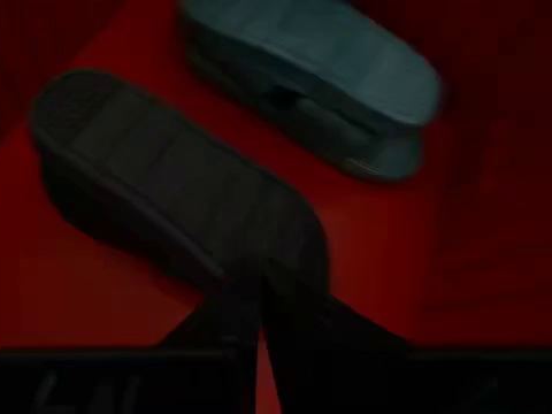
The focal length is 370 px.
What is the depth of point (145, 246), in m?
0.254
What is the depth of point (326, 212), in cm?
34.4
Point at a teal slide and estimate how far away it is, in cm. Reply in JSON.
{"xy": [305, 59], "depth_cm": 29.1}
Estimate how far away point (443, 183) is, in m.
0.379
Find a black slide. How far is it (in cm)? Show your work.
Position in the image: (151, 185)
Edge pixels: (30, 115), (328, 280)
Span in the image = √((328 - 30)² + (280 - 115)²) = 341 px
Physical span ≈ 21.7 cm
Depth = focal length × physical span / span in the image = 370 × 21.7 / 341 = 23.5 cm
